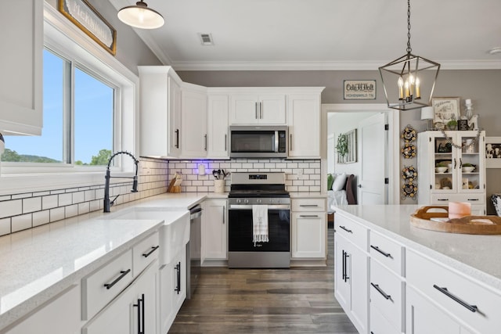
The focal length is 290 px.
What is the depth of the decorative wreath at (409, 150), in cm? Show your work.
Edges: (409, 142), (409, 158)
Actual size ≈ 21.8 cm
Apparent size = 158 - 142 = 16 px
Distance from the camera = focal length · actual size / apparent size = 290 · 21.8 / 16 = 395.1 cm
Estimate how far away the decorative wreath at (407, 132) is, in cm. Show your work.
Edges: (408, 125), (408, 142)
Actual size ≈ 23.8 cm
Apparent size = 142 - 125 = 17 px
Distance from the camera = focal length · actual size / apparent size = 290 · 23.8 / 17 = 406.0 cm
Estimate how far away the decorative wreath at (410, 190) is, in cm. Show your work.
Edges: (409, 181), (409, 197)
Actual size ≈ 22.9 cm
Apparent size = 197 - 181 = 16 px
Distance from the camera = focal length · actual size / apparent size = 290 · 22.9 / 16 = 415.1 cm
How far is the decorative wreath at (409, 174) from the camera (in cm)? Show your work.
Edges: (401, 173), (417, 173)
Actual size ≈ 21.3 cm
Apparent size = 417 - 401 = 16 px
Distance from the camera = focal length · actual size / apparent size = 290 · 21.3 / 16 = 386.1 cm
